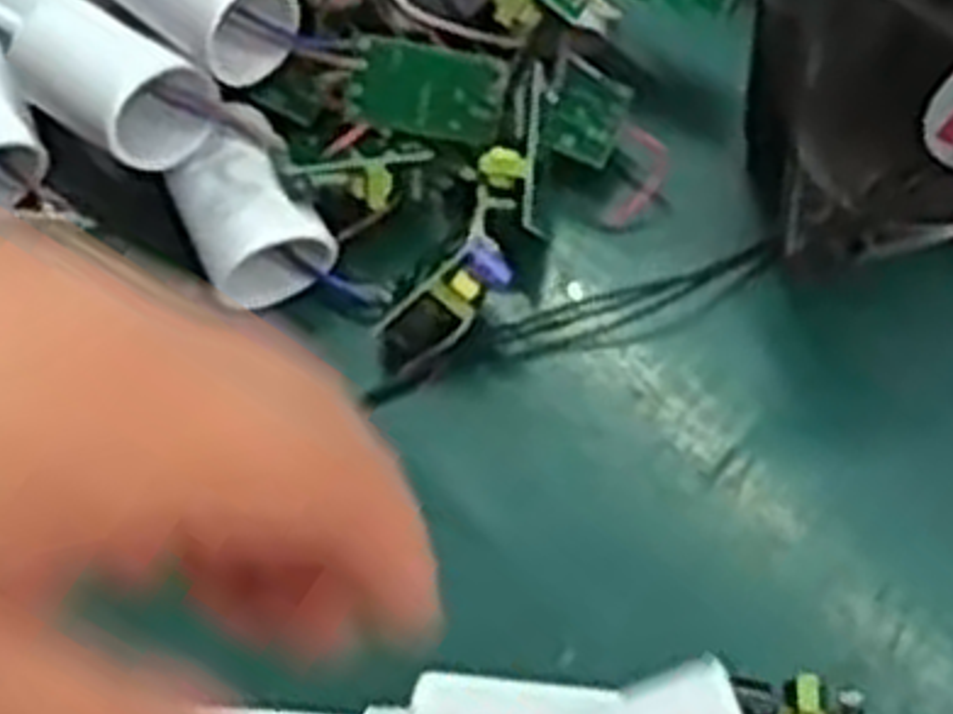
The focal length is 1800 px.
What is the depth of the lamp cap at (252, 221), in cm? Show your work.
Opposite edges: (189, 157), (301, 294)
Physical size ≈ 4.2 cm
Apparent size = √((301 − 189)² + (294 − 157)²) = 177 px
Depth = focal length × physical size ÷ apparent size = 1800 × 4.2 ÷ 177 = 42.7 cm
